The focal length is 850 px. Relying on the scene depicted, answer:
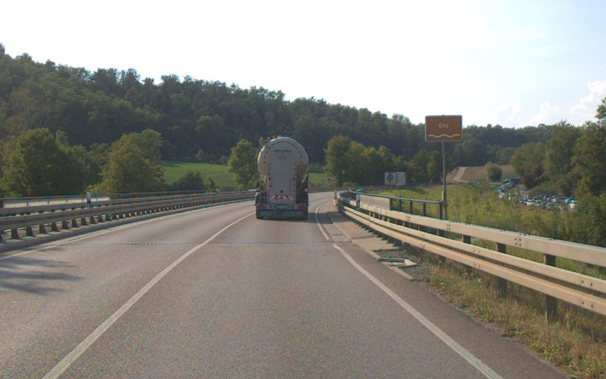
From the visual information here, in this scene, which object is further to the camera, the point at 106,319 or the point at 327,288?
the point at 327,288

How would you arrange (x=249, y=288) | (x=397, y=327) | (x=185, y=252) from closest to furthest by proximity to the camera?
1. (x=397, y=327)
2. (x=249, y=288)
3. (x=185, y=252)

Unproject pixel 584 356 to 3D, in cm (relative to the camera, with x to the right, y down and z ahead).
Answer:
(250, 141, 769)

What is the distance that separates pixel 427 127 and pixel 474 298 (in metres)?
9.97

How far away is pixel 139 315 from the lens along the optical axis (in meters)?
9.92

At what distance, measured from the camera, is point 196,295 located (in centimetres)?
1174

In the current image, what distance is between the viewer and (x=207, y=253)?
18942 mm

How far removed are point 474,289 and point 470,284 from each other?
1350mm

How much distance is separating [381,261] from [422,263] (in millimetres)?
3229

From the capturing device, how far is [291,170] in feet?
131

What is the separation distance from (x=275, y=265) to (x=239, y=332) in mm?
7705

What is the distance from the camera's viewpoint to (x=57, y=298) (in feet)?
36.7

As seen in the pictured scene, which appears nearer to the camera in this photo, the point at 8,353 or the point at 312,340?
the point at 8,353

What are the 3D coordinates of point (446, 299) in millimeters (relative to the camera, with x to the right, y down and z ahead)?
(1972, 1441, 11806)

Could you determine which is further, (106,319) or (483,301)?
(483,301)

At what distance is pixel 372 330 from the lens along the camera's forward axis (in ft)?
30.3

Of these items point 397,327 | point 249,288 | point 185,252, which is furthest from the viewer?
point 185,252

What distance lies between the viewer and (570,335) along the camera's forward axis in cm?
870

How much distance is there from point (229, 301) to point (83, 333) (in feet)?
8.82

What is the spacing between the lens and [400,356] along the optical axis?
7.73 m

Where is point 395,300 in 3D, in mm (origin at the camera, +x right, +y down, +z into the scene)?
(1241, 1425, 11477)

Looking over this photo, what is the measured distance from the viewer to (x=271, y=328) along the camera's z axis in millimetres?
9191

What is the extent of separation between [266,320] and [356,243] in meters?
13.7
